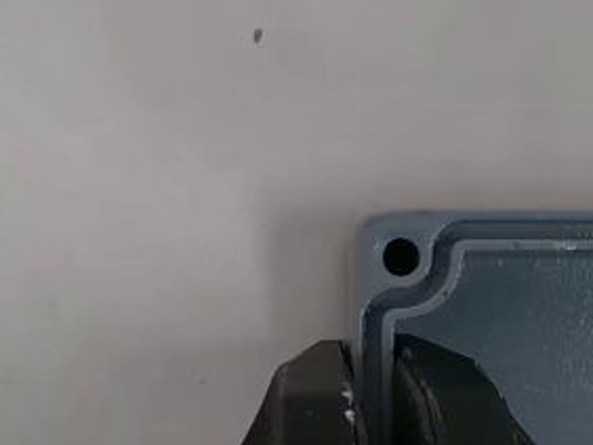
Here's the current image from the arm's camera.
**Question:** Depth to point 339,106, please.
**Answer:** 0.104 m

**Question:** i need the depth for point 377,282
**Answer:** 0.086 m

**Question:** How far off is point 575,404 from whoever took this picture?
**Answer:** 0.098 m

**Question:** depth of point 404,49
**Answer:** 0.104 m

**Question:** Check: point 417,129 nearer than 0.06 m to camera?
**Answer:** no

